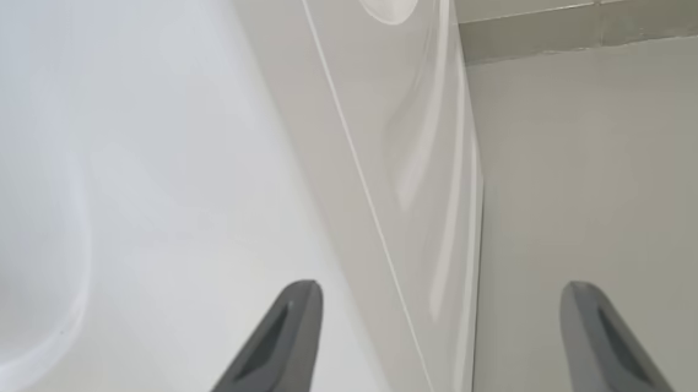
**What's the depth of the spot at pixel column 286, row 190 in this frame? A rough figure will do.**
Approximately 8 inches.

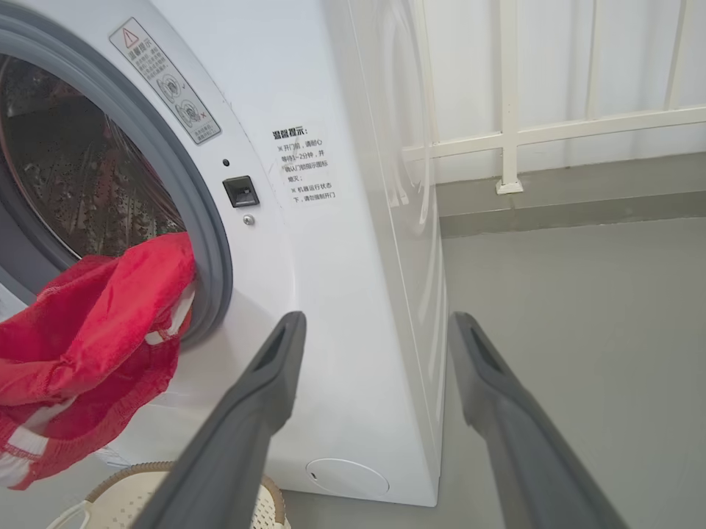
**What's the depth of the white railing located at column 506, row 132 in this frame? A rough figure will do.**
Approximately 34 inches.

